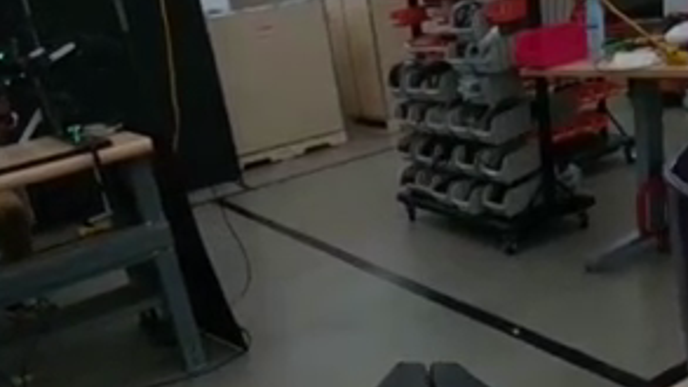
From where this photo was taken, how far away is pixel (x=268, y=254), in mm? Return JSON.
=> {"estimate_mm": 3500}
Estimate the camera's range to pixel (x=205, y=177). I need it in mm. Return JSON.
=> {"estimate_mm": 4571}
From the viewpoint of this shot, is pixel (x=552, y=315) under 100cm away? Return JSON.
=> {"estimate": false}
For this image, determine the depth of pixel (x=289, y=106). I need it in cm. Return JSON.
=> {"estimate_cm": 505.9}
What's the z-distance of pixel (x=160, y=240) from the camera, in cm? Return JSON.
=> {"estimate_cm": 253.9}
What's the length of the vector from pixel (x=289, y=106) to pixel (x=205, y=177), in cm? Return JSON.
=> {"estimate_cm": 82.2}
